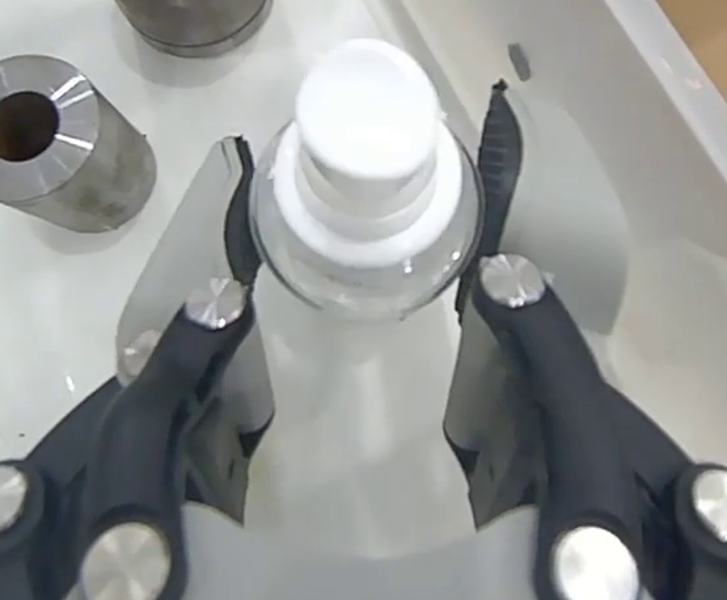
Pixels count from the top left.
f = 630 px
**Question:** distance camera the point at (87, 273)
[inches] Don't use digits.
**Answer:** Eight inches.

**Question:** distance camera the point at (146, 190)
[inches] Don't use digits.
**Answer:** Eight inches.

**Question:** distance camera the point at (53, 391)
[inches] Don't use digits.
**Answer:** Eight inches.

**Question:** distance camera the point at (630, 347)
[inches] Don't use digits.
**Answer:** Seven inches.

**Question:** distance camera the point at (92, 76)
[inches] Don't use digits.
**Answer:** Eight inches.

